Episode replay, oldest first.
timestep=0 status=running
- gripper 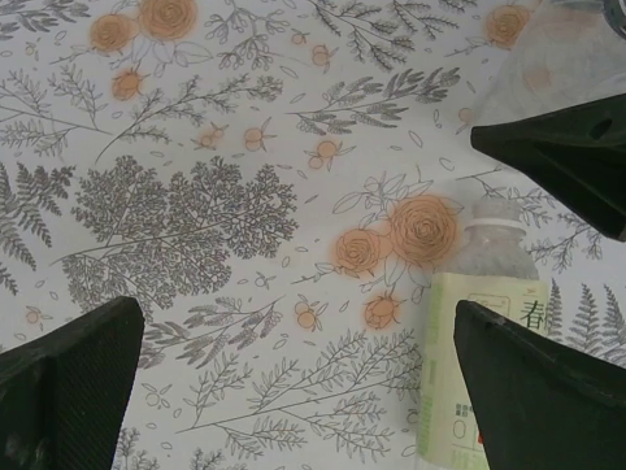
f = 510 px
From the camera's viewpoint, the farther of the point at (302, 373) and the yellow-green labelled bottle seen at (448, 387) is the point at (302, 373).
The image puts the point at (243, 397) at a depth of 30.7 centimeters.
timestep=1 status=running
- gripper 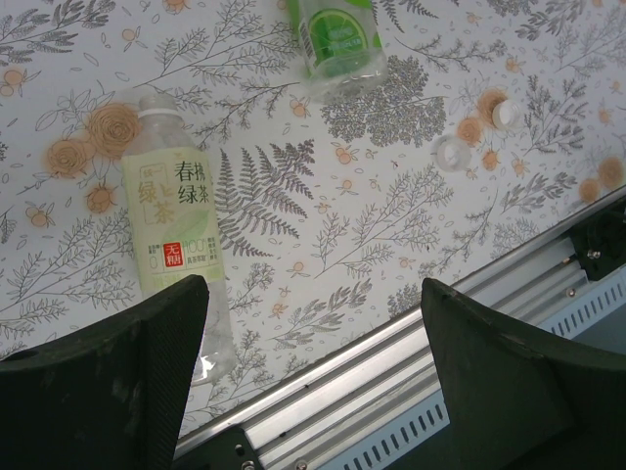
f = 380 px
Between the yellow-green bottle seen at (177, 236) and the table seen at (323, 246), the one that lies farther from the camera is the table.
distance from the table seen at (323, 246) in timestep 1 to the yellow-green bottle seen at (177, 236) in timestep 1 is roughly 13.8 centimeters
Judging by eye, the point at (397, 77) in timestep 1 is 37.1 centimeters from the camera.
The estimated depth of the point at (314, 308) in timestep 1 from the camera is 35.5 centimeters.
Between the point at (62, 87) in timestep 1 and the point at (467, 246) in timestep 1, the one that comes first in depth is the point at (62, 87) in timestep 1.
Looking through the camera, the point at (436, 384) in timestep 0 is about 26.5 centimeters away.
